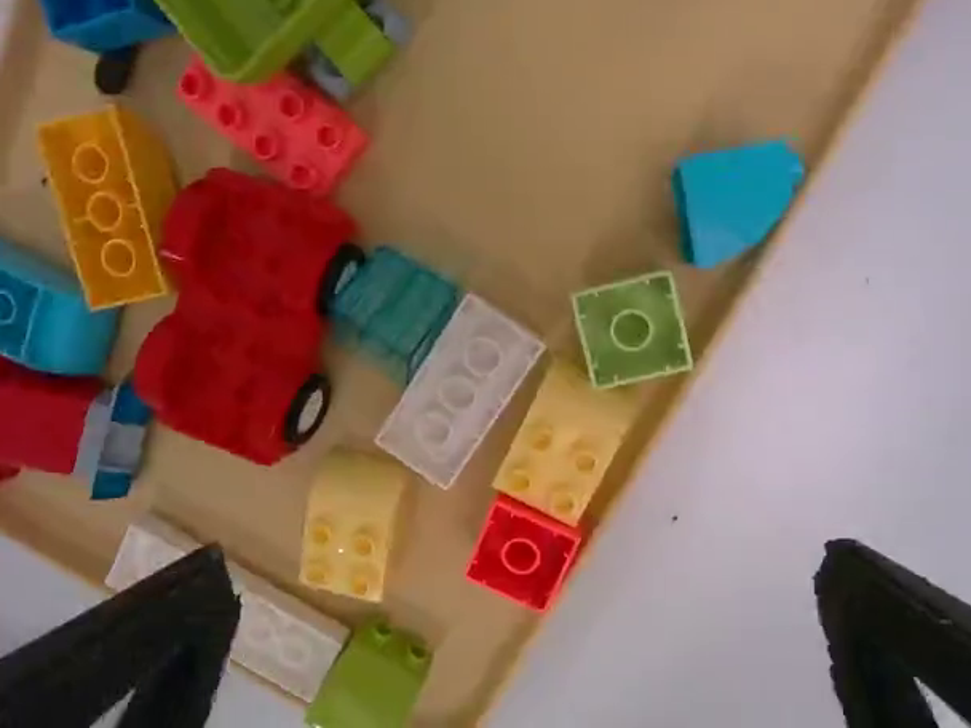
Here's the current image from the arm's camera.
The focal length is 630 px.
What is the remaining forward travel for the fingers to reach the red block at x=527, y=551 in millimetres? approx. 93 mm
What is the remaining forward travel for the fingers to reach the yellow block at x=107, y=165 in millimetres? approx. 148 mm
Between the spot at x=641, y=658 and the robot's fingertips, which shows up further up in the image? the robot's fingertips
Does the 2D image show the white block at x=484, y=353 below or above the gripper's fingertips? above
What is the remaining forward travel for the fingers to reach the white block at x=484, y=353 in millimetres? approx. 124 mm
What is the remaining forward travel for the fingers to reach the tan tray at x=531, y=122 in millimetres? approx. 153 mm
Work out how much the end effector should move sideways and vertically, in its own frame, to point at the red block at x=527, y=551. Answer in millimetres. right by 1 mm, down by 84 mm
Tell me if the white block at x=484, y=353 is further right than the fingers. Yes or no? no
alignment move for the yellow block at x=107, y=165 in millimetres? left by 143 mm, up by 37 mm
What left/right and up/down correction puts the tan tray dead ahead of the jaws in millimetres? right by 2 mm, up by 50 mm
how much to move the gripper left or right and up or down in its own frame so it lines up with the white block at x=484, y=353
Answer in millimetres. left by 14 mm, down by 23 mm
